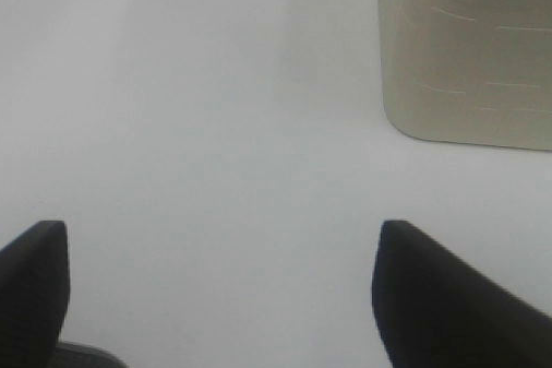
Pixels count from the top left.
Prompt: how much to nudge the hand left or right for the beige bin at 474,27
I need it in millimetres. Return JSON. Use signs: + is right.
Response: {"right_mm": 153}

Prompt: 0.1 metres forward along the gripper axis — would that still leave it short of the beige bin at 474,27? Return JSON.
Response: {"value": true}

